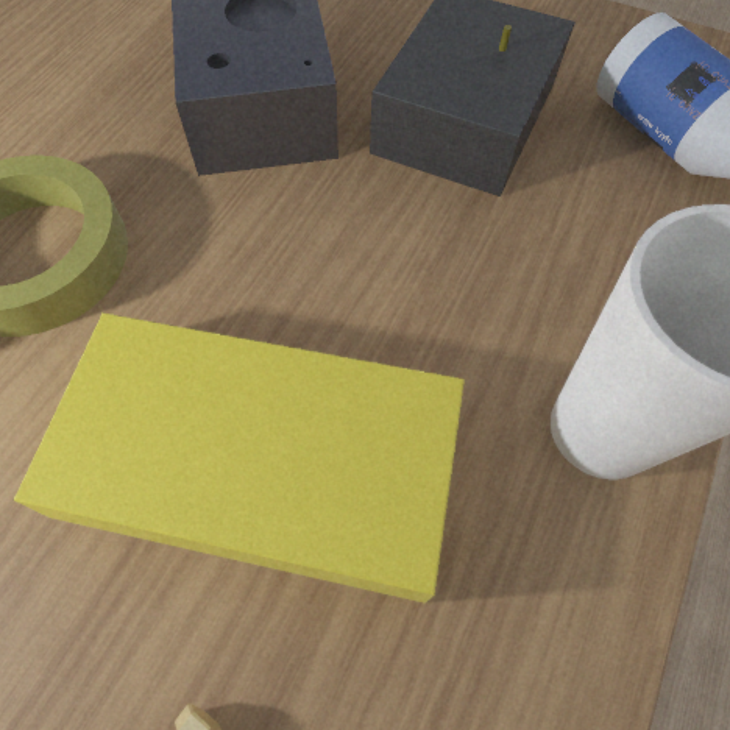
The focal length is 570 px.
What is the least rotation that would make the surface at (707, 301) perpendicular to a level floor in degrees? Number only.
6
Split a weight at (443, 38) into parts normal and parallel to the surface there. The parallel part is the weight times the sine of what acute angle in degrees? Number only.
0
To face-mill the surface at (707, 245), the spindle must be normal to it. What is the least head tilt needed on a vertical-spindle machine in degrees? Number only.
85
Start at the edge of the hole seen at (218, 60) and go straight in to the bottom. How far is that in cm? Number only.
0.6
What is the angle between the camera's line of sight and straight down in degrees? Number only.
28
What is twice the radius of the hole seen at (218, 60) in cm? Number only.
1.3
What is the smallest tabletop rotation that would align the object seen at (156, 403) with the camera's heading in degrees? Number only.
81
